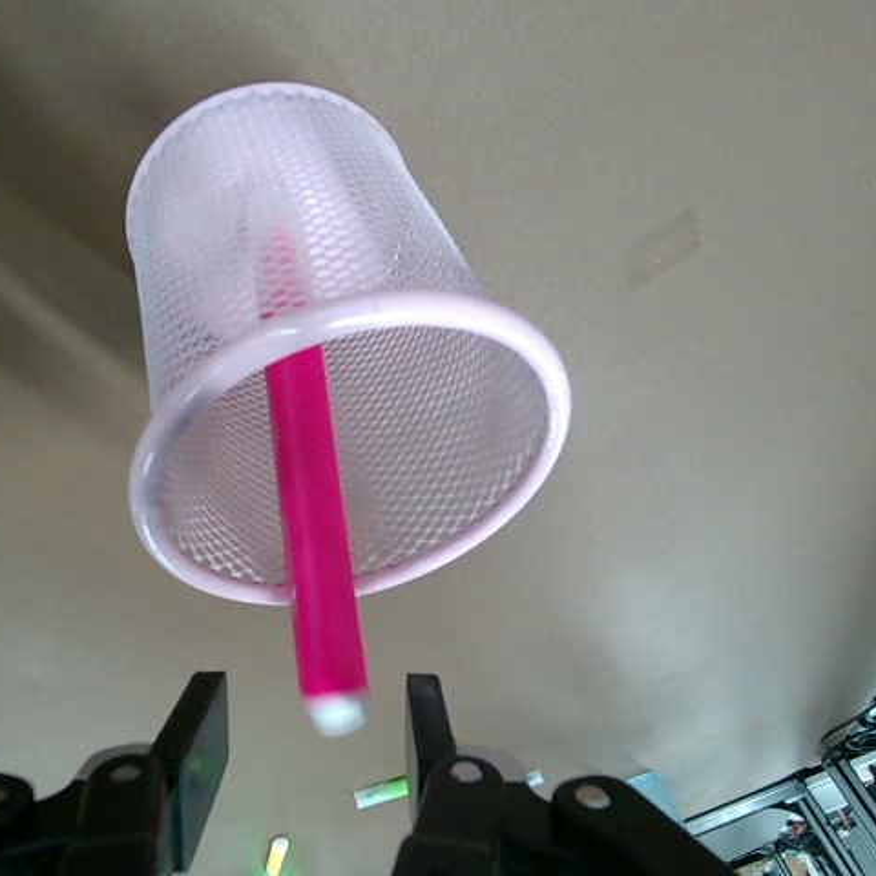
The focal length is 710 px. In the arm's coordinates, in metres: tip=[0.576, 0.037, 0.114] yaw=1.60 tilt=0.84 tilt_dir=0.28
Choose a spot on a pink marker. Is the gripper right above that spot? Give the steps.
Pink marker: at (309, 495)
Going straight down, the gripper lands at: (227, 365)
Error right in the picture ≈ 0.010 m
Error up in the picture ≈ 0.032 m (measured in the arm's xy plane; from this camera angle, the point appears below the landing spot)
Picture right, in the arm's axes = (cos(yaw), sin(yaw)) = (cos(1.60), sin(1.60)) = (-0.029, 1.000)
Picture up, in the arm's axes = (-sin(yaw), cos(yaw)) = (-1.000, -0.029)
Move = error right × picture right + error up × picture up = 0.010 × (-0.029, 1.000) + 0.032 × (-1.000, -0.029) = (-0.032, 0.009) m
Goal = tip + move = (0.576, 0.037) + (-0.032, 0.009) = (0.544, 0.046) m
Length of the move = √((-0.032)² + 0.009²) = 0.033 m
Lined up (within 0.02 m)? 0.033 ≥ 0.02, so no
